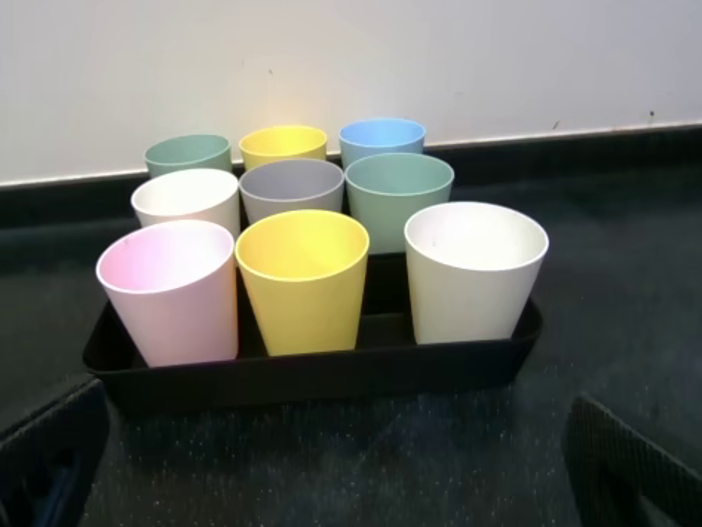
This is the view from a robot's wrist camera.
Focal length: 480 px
1. Roughly how far is the black tray at x=321, y=373 from the wall at x=514, y=58 in the actual scene?
About 39.7 centimetres
2. Point x=554, y=204 and point x=76, y=334: distance?
About 49.5 centimetres
3. What distance is the black tray at x=321, y=373 from the camera at?
About 28.7 centimetres
4. Please verify whether the lens is less than 60 centimetres from the wall at x=514, y=58. Reply YES or NO.
YES
